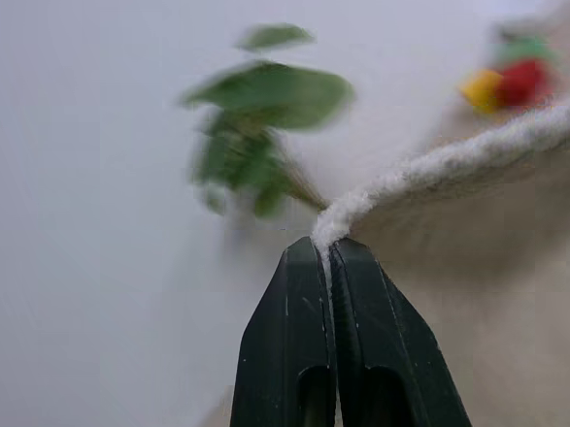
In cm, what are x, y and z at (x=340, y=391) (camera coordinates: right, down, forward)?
(1.0, 3.2, 6.8)

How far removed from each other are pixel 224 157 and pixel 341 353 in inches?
11.08

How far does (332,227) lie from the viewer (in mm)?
91

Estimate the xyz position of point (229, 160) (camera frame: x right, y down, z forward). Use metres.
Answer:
(-0.048, -0.046, 0.331)

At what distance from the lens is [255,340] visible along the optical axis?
0.065 meters

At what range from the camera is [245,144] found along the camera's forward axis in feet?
1.073

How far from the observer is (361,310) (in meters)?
0.068

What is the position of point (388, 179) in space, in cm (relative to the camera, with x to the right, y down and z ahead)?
(2.4, -0.8, 9.0)

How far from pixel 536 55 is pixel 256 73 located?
0.331 meters

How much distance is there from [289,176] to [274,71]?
0.335 feet

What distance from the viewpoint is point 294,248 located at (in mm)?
87

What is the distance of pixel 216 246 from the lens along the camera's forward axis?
0.492 metres

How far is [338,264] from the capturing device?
80 millimetres

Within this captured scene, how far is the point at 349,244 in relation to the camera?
0.087 m

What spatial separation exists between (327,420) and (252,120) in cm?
27.7

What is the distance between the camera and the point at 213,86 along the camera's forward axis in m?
0.324

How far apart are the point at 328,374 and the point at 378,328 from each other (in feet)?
0.039
